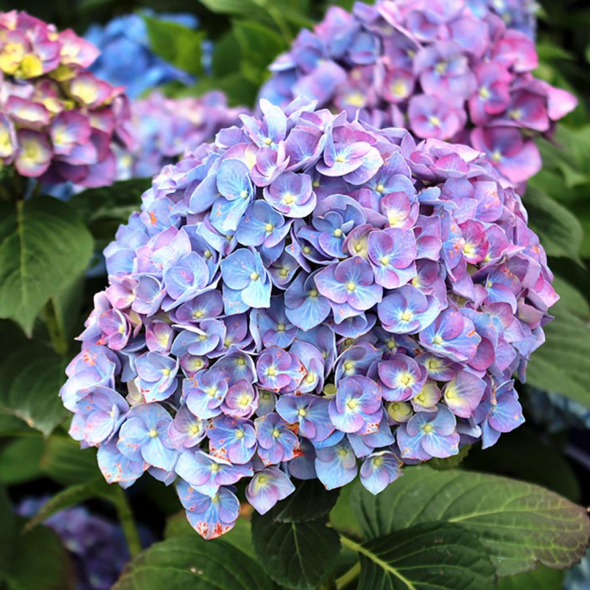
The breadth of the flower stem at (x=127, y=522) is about 0.7 centimetres.
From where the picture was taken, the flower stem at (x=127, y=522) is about 62.6 centimetres away.
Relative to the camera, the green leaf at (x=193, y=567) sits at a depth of 48.4 centimetres.
